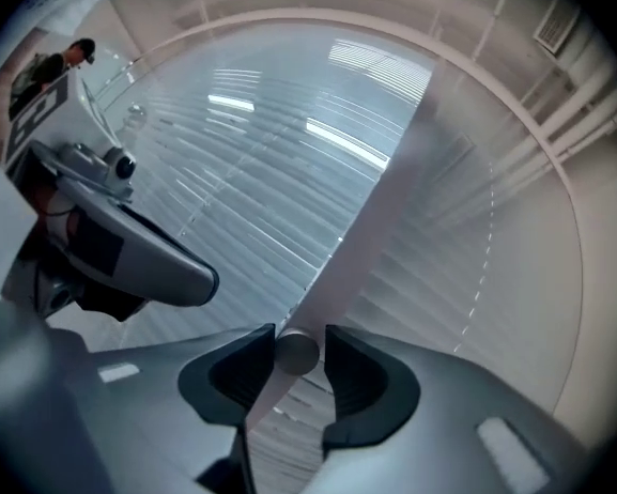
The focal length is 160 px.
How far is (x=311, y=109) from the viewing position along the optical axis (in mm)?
209

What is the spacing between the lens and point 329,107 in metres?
0.211

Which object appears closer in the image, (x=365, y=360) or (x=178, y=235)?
(x=365, y=360)

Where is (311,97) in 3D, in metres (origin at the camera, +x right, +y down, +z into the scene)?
(0.009, -0.254, 0.217)

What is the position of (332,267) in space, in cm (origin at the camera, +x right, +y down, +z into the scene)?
(1.7, 1.5, 11.8)

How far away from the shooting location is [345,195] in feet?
0.571

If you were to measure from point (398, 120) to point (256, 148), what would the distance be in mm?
229

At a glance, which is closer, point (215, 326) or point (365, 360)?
point (365, 360)

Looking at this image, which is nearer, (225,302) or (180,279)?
(180,279)

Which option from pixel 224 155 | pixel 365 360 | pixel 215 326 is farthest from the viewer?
pixel 224 155

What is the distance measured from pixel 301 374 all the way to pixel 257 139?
0.875 feet

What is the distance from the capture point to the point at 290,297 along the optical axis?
0.493 ft

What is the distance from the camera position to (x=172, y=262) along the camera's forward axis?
60 millimetres

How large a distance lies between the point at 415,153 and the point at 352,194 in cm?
8.3

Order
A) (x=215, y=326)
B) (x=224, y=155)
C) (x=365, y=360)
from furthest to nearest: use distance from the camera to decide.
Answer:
(x=224, y=155)
(x=215, y=326)
(x=365, y=360)

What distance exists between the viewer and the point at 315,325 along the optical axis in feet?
0.372

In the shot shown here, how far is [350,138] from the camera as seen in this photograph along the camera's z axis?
7.67 inches

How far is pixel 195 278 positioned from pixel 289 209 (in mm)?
122

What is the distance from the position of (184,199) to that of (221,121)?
0.500ft

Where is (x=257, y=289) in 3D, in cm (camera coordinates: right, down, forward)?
(-5.0, 4.2, 15.2)

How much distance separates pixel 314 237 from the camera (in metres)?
0.164

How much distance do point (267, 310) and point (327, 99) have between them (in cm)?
32.5

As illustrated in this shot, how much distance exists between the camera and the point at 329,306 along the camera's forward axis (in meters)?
0.112
